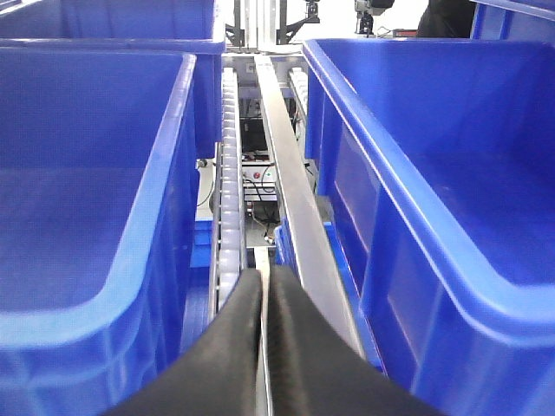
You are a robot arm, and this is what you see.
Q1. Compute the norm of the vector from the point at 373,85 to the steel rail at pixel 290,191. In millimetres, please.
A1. 206 millimetres.

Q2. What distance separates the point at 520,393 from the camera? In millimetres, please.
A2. 186 millimetres.

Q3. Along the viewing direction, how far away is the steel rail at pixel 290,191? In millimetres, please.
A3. 480 millimetres.

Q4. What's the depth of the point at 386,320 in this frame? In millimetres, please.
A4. 319 millimetres.

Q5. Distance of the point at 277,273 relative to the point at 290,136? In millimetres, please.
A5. 514 millimetres.

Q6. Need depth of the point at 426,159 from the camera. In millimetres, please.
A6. 619 millimetres.

